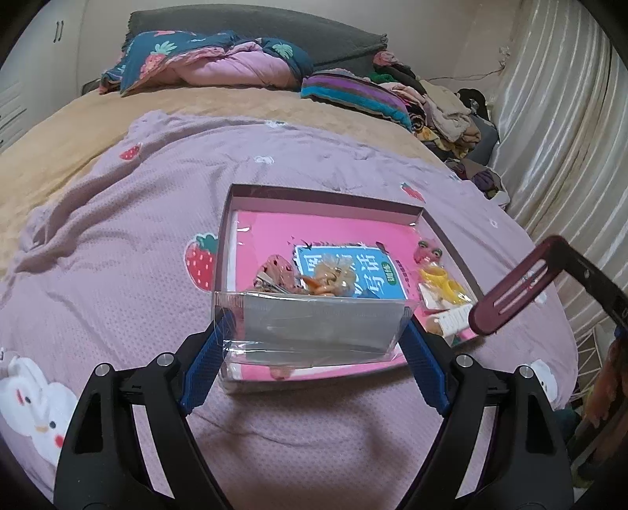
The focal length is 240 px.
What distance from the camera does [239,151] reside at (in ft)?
1.306

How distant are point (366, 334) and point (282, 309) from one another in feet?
0.129

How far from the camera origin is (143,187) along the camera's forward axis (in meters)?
0.255

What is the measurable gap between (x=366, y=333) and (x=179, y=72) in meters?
1.257

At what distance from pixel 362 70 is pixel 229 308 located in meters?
2.156

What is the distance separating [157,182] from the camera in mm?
270

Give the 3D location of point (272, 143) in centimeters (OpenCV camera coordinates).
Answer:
(-8.4, -21.8, 45.6)

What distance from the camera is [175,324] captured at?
176 mm

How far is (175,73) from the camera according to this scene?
2.487 feet

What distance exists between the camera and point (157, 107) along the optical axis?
0.581m

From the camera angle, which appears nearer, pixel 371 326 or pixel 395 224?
pixel 371 326

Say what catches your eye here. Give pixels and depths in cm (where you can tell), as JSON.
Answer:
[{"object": "dark-red comb", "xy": [510, 294], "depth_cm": 13.9}, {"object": "strawberry-print bedspread", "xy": [118, 220], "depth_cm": 22.2}, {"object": "bed", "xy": [98, 243]}, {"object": "clear plastic box", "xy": [314, 326]}, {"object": "jewelry tray", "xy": [326, 196], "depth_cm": 32.1}]

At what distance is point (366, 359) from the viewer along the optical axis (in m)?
0.105

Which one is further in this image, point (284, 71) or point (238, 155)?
point (284, 71)

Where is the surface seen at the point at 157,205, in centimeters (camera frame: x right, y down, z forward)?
(-19.6, -5.6, 25.5)

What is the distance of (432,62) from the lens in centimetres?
156.5

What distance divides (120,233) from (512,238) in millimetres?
799

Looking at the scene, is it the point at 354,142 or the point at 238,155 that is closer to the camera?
the point at 238,155
